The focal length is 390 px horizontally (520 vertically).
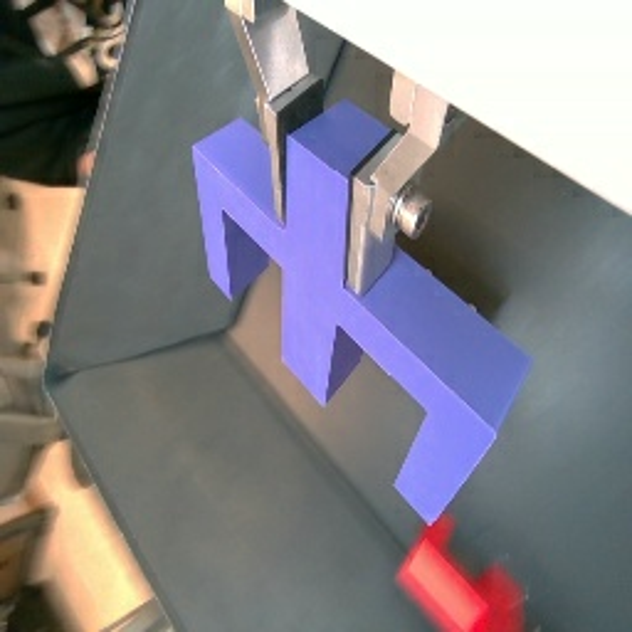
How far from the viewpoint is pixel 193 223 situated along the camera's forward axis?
0.42m

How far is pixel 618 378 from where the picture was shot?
32.9 cm

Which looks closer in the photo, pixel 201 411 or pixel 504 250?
pixel 504 250

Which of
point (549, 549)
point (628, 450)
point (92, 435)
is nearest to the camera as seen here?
point (628, 450)

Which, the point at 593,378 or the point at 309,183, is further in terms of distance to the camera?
the point at 593,378

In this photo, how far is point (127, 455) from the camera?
45.6cm

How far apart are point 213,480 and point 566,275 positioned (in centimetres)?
39.9

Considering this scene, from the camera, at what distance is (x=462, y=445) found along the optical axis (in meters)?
0.13

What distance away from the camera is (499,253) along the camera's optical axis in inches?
14.62

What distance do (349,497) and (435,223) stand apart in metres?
0.25

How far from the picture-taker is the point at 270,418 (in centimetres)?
48.9

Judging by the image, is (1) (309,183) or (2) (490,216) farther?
(2) (490,216)

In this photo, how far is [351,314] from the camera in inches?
5.71

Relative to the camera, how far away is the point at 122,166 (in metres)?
0.34

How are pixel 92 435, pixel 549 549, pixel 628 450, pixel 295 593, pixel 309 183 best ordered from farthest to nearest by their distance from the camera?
pixel 92 435 → pixel 295 593 → pixel 549 549 → pixel 628 450 → pixel 309 183

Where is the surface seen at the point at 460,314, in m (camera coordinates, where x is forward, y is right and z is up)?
(0.143, 0.056, 0.000)

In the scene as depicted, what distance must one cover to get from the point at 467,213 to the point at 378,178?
1.021ft

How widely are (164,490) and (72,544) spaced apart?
2.764 feet

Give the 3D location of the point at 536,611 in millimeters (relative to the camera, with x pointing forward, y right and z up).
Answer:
(361, 216, -210)

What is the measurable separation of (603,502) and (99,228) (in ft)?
1.63

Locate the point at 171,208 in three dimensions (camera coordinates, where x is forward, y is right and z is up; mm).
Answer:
(397, -142, 83)

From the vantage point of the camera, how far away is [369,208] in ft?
0.38

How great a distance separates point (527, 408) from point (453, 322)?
27.8 centimetres
